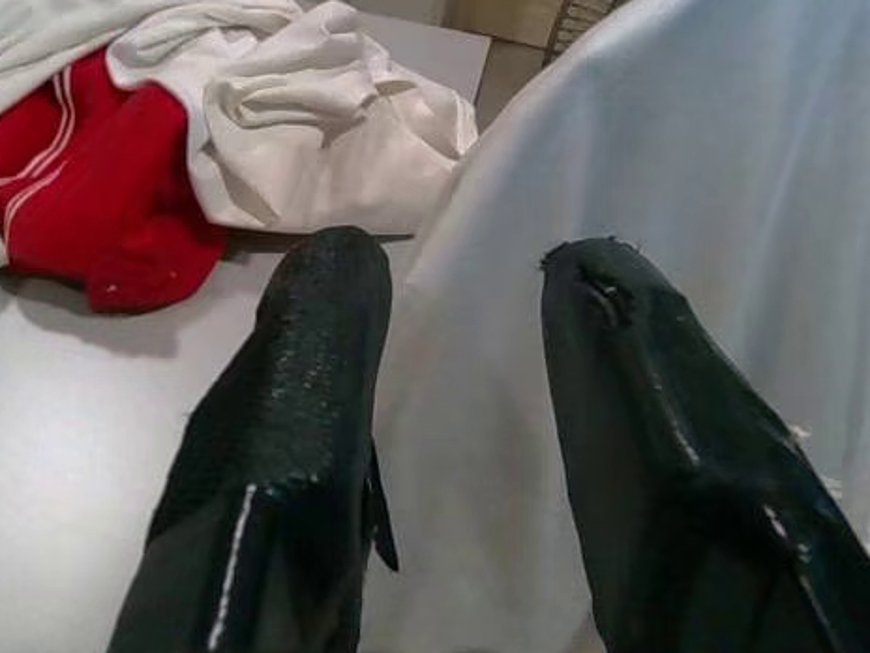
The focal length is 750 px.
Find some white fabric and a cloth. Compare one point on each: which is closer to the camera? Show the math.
White fabric: at (314, 134), depth: about 35.2 cm
Cloth: at (98, 209), depth: about 30.2 cm
Comparison: 30.2 < 35.2
Answer: cloth
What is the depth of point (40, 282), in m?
0.316
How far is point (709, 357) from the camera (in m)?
0.069
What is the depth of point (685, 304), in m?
0.077
